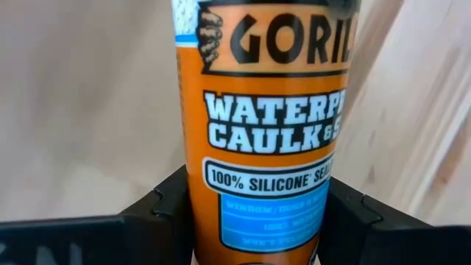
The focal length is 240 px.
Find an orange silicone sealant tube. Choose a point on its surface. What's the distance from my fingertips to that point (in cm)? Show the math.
Where the fingertips would meet: at (259, 176), depth ≈ 11.0 cm
Orange silicone sealant tube: at (263, 50), depth ≈ 4.9 cm
Forward = object depth - fingertip depth = 4.9 - 11.0 = -6.1 cm
Right of the fingertips ≈ -0.5 cm
Down from the fingertips ≈ -3.6 cm
Straight-line distance = sqrt(forward^2 + right^2 + down^2) = sqrt((-6.1)^2 + (-0.5)^2 + (-3.6)^2) = 7.1 cm
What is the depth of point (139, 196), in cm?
12.4
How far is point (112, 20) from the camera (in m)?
0.110
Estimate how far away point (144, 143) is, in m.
0.121
